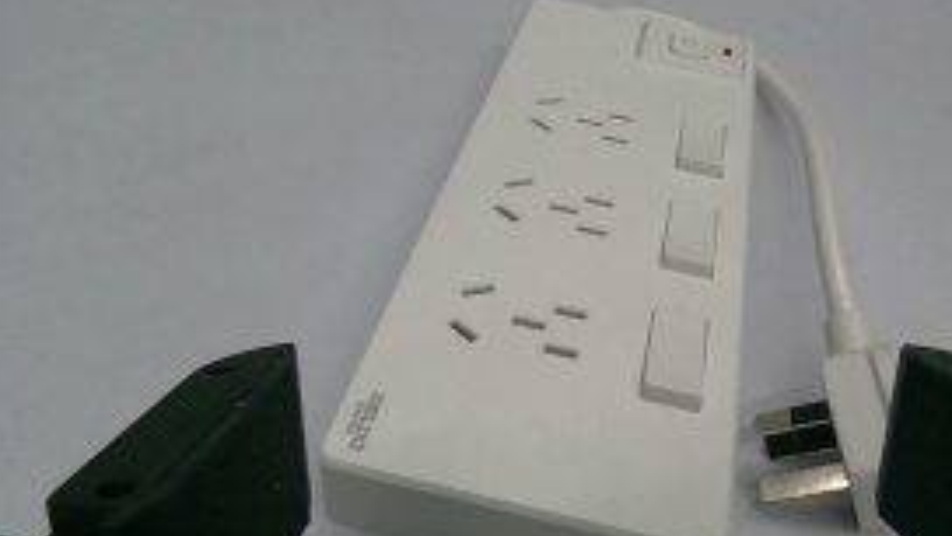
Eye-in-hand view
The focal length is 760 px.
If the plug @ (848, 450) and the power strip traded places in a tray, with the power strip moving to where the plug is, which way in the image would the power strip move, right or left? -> Right.
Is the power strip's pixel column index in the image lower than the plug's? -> Yes.
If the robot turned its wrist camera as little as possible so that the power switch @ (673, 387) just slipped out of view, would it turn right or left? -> Left.
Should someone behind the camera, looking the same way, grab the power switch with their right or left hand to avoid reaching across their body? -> Right.
